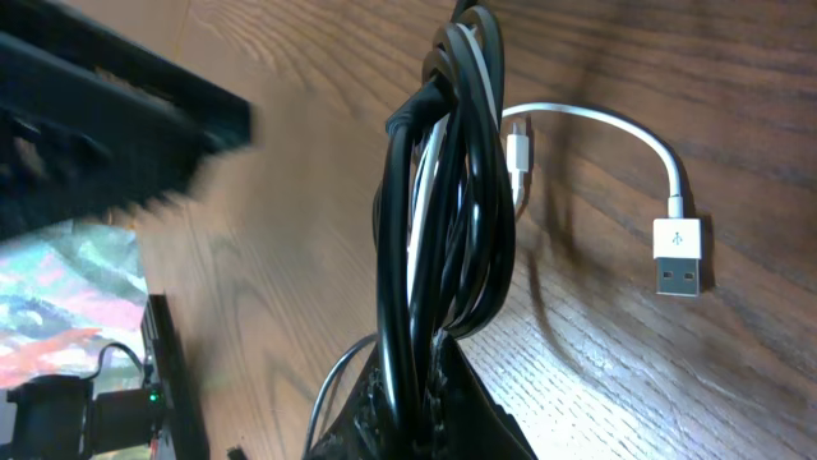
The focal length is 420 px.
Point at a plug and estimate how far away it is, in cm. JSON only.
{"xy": [677, 231], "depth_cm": 14.3}
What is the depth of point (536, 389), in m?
0.176
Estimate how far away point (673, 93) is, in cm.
15.1
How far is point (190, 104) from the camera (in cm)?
13.4
